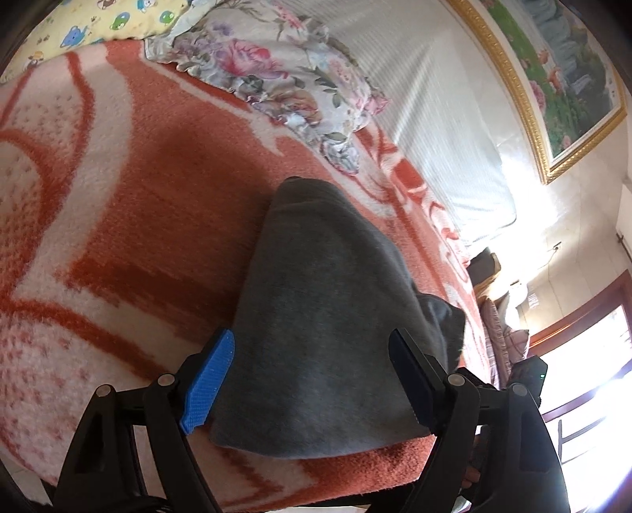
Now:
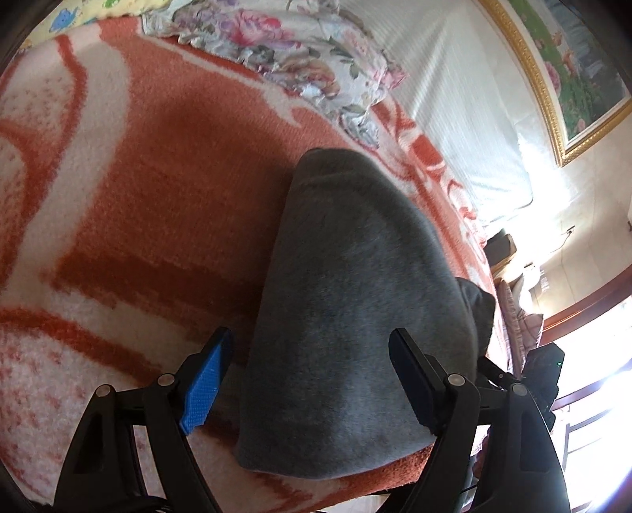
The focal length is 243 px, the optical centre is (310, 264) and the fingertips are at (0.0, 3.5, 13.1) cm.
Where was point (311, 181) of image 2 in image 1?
[283, 208]
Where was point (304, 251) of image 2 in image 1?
[272, 266]
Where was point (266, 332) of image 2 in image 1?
[239, 331]
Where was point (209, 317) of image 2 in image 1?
[195, 318]
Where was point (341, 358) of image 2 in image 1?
[299, 354]
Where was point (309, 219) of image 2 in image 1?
[279, 240]
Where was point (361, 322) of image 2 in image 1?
[318, 326]
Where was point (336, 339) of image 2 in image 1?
[295, 338]
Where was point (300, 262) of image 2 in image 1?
[269, 274]
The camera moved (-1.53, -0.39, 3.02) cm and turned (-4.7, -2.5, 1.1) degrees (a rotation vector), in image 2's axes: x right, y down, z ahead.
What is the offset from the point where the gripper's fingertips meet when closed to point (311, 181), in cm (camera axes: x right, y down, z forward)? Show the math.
Same point in image 1: (283, 208)
Lens distortion: small
Without the rotation = (283, 208) rotated by (4.7, 2.5, -1.1) degrees = (292, 187)
Disparity in x = 292 - 311 = -19 px
Pixels from centre = 292 - 310 = -18 px
Depth = (focal length * move right - pixels from centre * move ahead) / disparity = (243 * (-1.53) - (-18) * 3.02) / (-19) = (-371.79 - (-54.36)) / (-19) = -317.43 / (-19) = 16.7 cm
Right of the camera ~ 0.0 cm
Down from the camera ~ -6.0 cm
Offset = (right, down, depth) - fingertips = (0.0, -6.0, 16.7) - (0.0, 3.5, 13.1) = (0.0, -9.5, 3.6) cm
Between the fingers? no
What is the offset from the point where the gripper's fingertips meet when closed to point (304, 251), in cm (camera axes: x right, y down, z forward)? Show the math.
Same point in image 1: (272, 266)
Lens distortion: small
Without the rotation = (272, 266) rotated by (4.7, 2.5, -1.1) degrees = (283, 247)
Disparity in x = 283 - 304 = -21 px
Pixels from centre = 283 - 310 = -27 px
Depth = (focal length * move right - pixels from centre * move ahead) / disparity = (243 * (-1.53) - (-27) * 3.02) / (-21) = (-371.79 - (-81.54)) / (-21) = -290.25 / (-21) = 13.8 cm
Right of the camera = (x - centre x) * depth / focal length = (304 - 310) * 13.8 / 243 = -0.3 cm
Down from the camera = (y - centre y) * depth / focal length = (251 - 264) * 13.8 / 243 = -0.7 cm
Offset = (right, down, depth) - fingertips = (-0.3, -0.7, 13.8) - (0.0, 3.5, 13.1) = (-0.3, -4.2, 0.7) cm
Between the fingers? no
